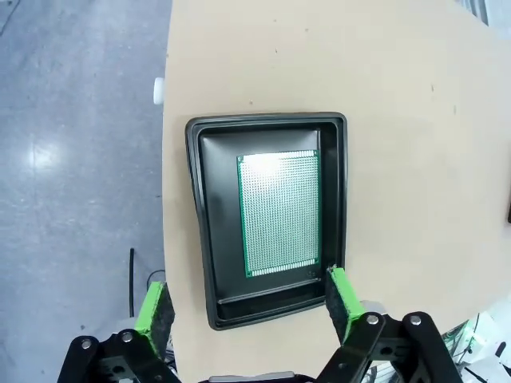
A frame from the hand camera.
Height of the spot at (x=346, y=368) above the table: 20 cm.
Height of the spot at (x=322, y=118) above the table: 3 cm.
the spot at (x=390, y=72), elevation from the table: 0 cm.
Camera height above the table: 25 cm.
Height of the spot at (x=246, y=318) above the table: 3 cm.
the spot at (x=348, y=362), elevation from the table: 20 cm.
